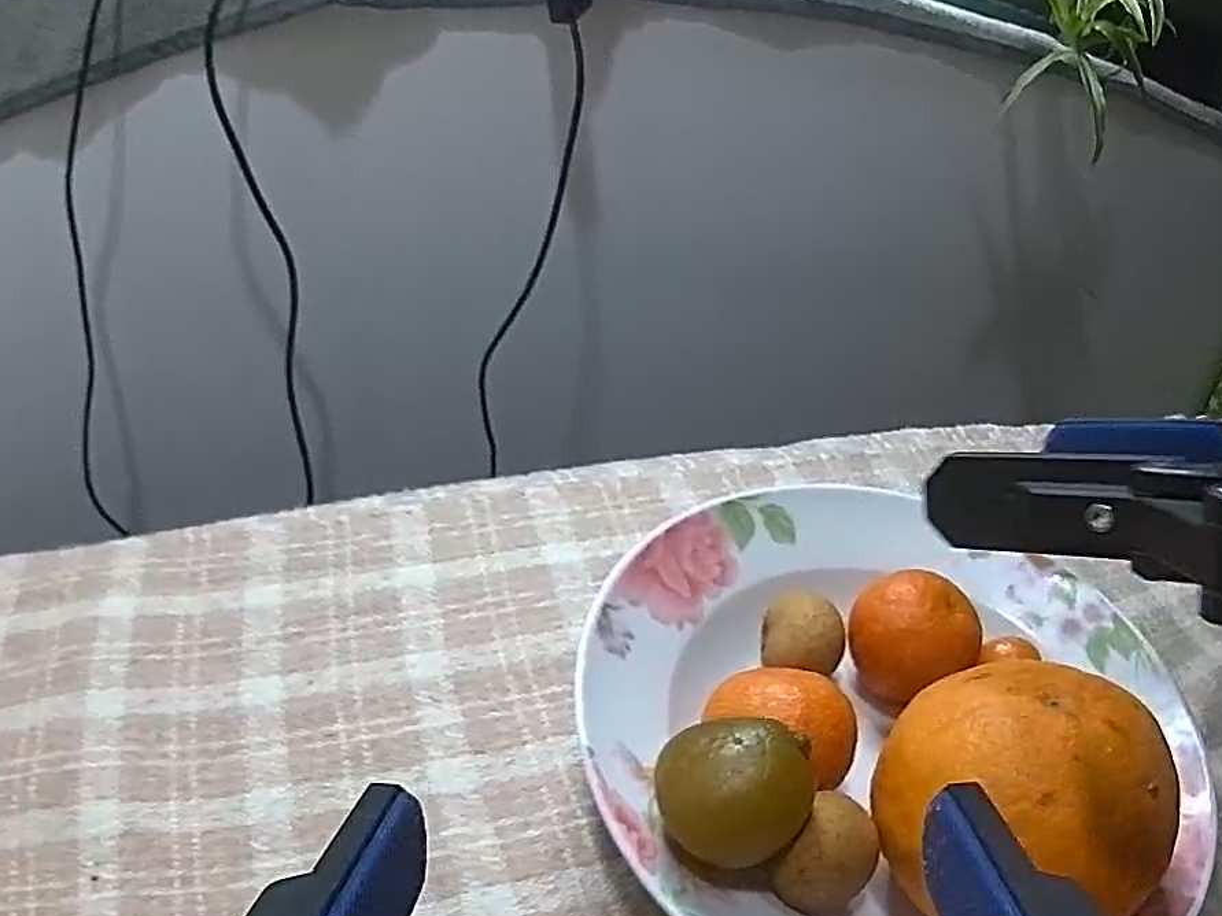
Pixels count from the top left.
[request] To tow the orange at (1069,754) over to the green-brown fruit at (733,786), which way should the robot drag it, left or right?
[reply] left
[request] When the green-brown fruit at (733,786) is spotted before the orange at (1069,754) during a straight side-to-side glance across the photo, toward which side, left or right, is the glance moving?
[reply] right
